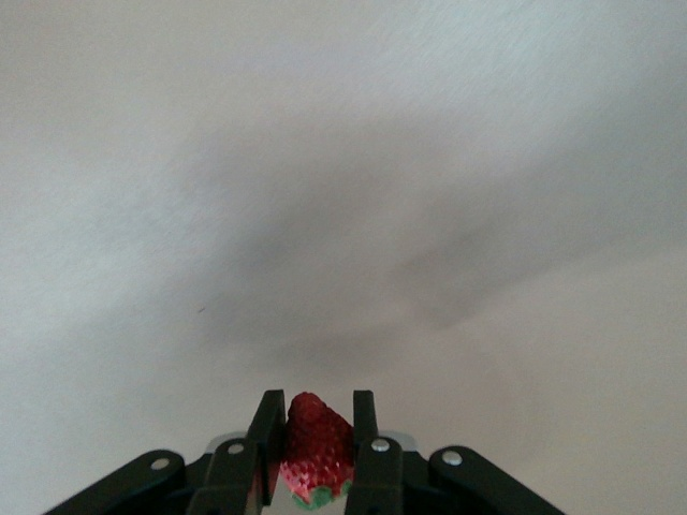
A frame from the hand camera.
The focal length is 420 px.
### Using depth, how far is the spot at (x=225, y=271) from the spot at (x=422, y=29) in cm? Answer in JSON.
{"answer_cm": 15.9}

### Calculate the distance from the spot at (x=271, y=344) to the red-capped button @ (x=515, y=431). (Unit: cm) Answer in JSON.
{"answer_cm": null}

